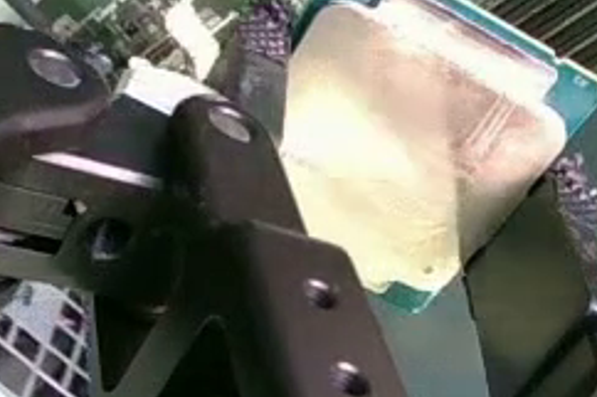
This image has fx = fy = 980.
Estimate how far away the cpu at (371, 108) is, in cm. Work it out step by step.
True size ≈ 4.2 cm
Edge pixels: (289, 53), (515, 204)
Apparent size = √((515 − 289)² + (204 − 53)²) = 272 px
Depth = focal length × true size ÷ apparent size = 980 × 4.2 ÷ 272 = 15.1 cm
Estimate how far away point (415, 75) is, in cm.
13.8
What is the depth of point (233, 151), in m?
0.11
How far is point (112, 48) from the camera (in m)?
0.34
